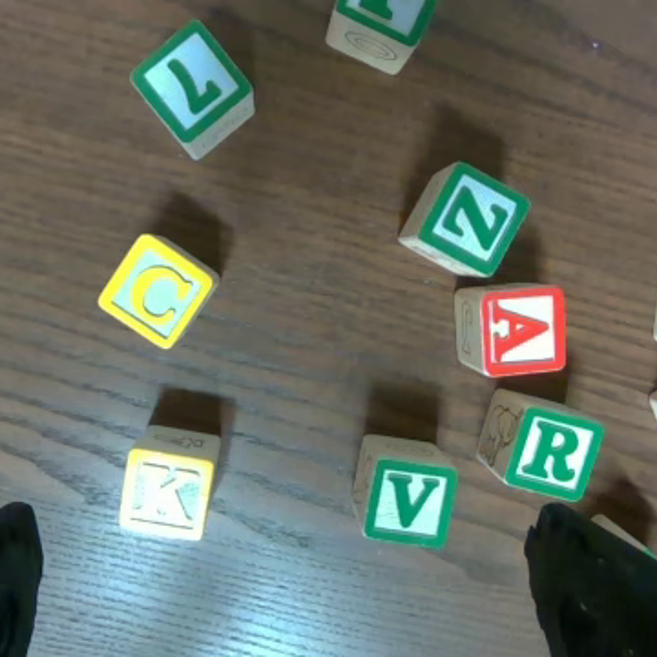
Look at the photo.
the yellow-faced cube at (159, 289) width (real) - 3.0 cm
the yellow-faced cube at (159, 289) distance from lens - 20.0 cm
